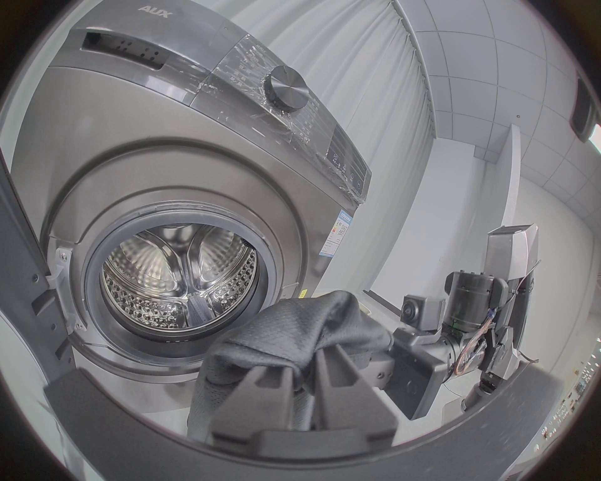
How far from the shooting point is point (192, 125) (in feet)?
0.40

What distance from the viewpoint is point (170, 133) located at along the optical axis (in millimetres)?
113

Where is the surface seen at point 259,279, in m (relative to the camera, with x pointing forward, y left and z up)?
(0.321, 0.082, -0.081)

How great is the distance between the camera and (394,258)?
219.1cm

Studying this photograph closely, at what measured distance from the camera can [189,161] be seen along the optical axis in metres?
0.14

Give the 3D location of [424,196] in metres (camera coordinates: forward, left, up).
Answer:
(2.027, -1.857, 0.652)

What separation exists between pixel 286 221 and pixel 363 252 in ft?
5.02

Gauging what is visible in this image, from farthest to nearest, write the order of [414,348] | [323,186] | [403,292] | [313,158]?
1. [403,292]
2. [323,186]
3. [313,158]
4. [414,348]

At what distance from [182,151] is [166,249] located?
0.39 meters

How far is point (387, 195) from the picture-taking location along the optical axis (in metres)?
1.45

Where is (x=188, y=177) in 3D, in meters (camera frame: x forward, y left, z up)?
(0.151, 0.124, 0.070)

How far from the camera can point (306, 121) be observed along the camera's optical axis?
195 millimetres

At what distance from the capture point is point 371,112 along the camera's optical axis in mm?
849

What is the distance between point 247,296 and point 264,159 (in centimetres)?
30.8

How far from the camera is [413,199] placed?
211.1 centimetres

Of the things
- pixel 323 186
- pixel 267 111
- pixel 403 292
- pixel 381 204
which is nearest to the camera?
pixel 267 111

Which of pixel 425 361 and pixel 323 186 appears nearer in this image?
pixel 425 361

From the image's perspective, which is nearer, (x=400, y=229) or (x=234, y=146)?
(x=234, y=146)

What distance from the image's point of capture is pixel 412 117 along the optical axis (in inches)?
47.82

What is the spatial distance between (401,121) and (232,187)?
166.6cm

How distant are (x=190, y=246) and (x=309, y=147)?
433 mm

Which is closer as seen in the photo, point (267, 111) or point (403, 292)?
point (267, 111)

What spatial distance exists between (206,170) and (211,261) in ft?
1.43
